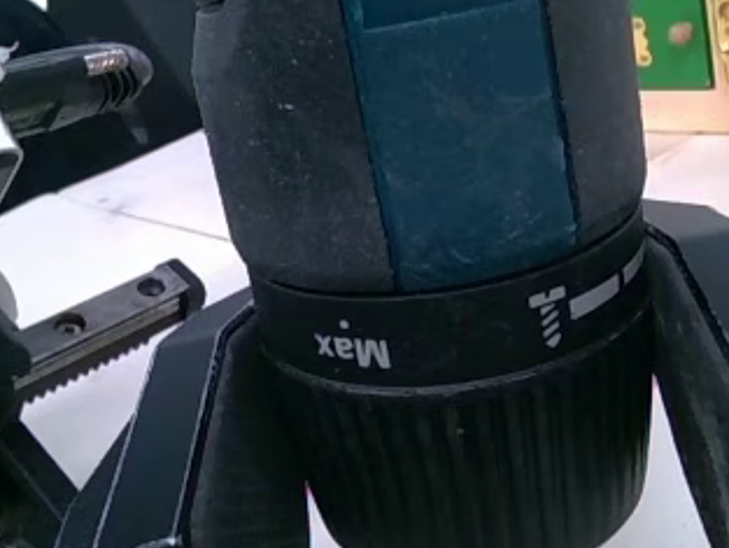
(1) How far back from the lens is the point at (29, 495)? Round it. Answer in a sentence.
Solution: The camera is 0.16m from the point at (29, 495).
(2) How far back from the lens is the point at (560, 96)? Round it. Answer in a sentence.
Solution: The camera is 0.07m from the point at (560, 96).
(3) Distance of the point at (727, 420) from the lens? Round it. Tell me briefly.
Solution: Close to 0.07m.
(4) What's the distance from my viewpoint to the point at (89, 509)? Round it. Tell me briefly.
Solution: 0.07m or so.
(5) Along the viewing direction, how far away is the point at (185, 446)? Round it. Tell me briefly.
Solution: Maybe 0.07m.
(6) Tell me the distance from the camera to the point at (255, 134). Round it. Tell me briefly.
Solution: Estimated at 0.07m.
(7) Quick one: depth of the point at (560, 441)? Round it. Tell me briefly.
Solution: Roughly 0.08m.
